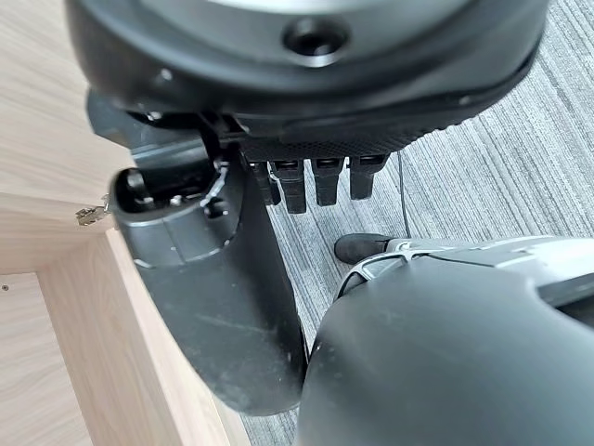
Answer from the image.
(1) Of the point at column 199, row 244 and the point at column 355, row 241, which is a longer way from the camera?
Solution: point at column 355, row 241
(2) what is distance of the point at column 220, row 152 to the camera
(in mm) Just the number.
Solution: 63
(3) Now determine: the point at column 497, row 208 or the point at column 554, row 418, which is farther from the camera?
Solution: point at column 497, row 208
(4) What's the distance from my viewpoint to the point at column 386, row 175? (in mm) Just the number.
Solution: 592
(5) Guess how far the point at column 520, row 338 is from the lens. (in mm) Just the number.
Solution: 63
